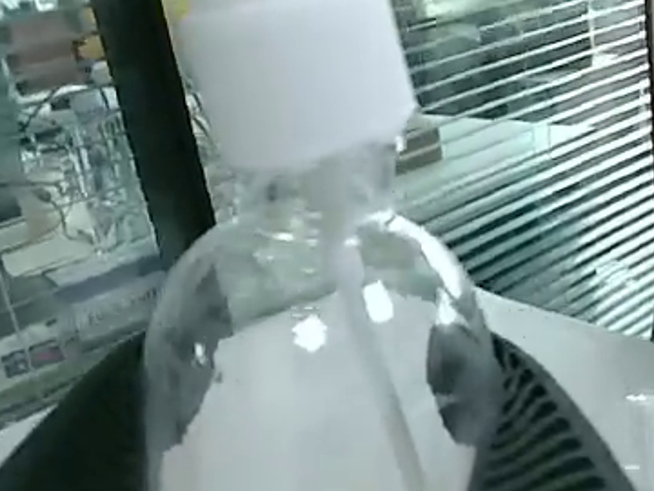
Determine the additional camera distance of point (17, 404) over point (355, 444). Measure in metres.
0.658 meters
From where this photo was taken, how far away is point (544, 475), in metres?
0.094 meters
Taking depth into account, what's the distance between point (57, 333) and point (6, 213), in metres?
0.124 meters
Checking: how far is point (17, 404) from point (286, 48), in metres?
0.740 meters
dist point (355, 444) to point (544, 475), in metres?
0.022 meters
